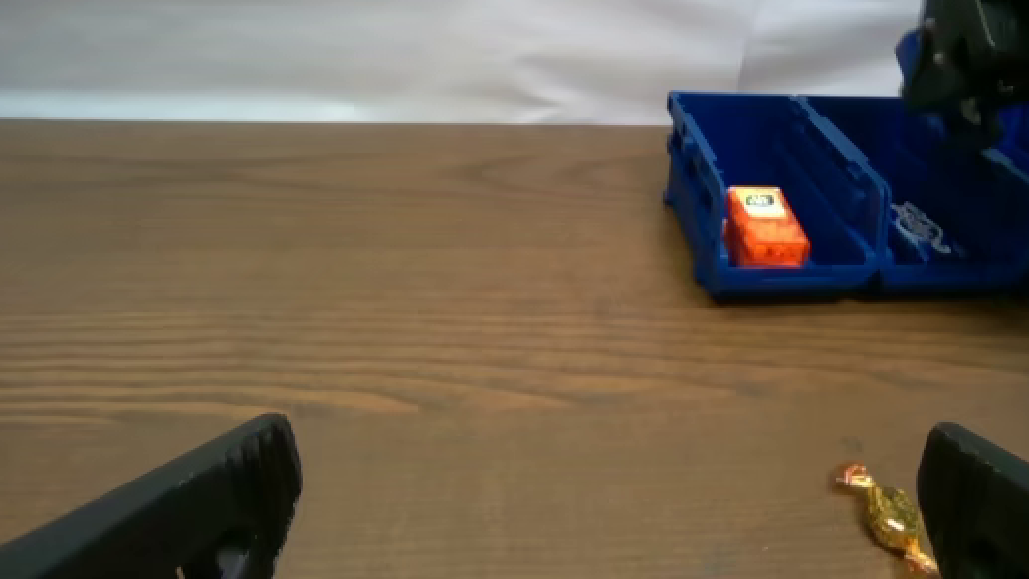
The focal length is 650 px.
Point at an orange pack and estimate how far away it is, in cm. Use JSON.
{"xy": [765, 239], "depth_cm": 38.9}
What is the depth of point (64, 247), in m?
0.417
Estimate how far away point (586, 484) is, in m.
0.288
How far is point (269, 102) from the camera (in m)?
0.594
